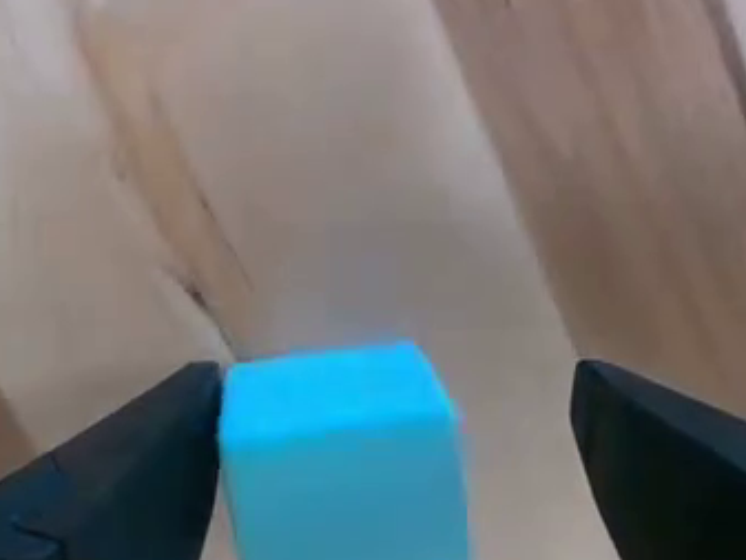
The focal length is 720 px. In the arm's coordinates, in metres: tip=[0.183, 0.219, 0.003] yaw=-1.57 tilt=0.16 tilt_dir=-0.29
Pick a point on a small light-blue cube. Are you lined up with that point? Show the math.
Small light-blue cube: pixel (344, 476)
Going straight down, the gripper lands at: (409, 391)
Offset right in the image ≈ -0.011 m
Offset up in the image ≈ -0.003 m
Image right, in the arm's axes = (cos(yaw), sin(yaw)) = (cos(-1.57), sin(-1.57)) = (0.001, -1.000)
Image up, in the arm's axes = (-sin(yaw), cos(yaw)) = (1.000, 0.001)
Move = offset right · image right + offset up · image up = -0.011 · (0.001, -1.000) + (-0.003) · (1.000, 0.001) = (-0.003, 0.011) m
Target = tip + move = (0.183, 0.219) + (-0.003, 0.011) = (0.180, 0.230) m
Distance to move = √((-0.003)² + 0.011²) = 0.011 m
Lined up (within 0.02 m)? 0.011 < 0.02, so yes
